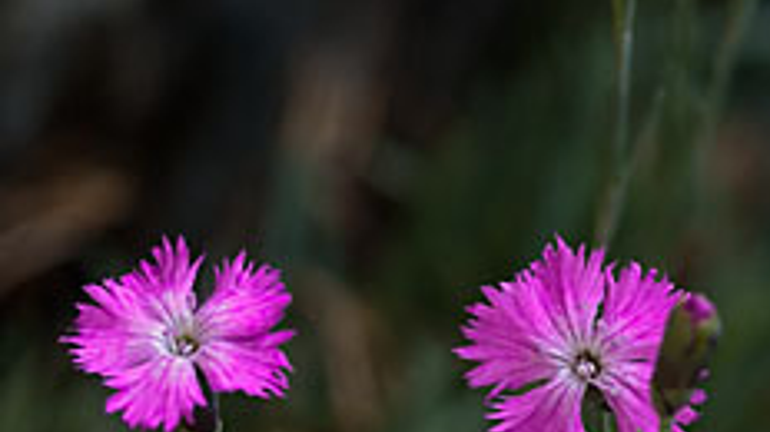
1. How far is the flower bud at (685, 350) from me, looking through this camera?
about 27.7 cm
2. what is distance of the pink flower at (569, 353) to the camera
about 28.6 cm
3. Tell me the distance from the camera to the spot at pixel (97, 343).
about 28.4 cm
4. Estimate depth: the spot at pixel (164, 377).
about 28.3 cm
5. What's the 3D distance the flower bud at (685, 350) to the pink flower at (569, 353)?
about 1.4 cm
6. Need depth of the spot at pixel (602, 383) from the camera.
about 28.6 cm
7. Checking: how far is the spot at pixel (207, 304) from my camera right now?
about 28.7 cm
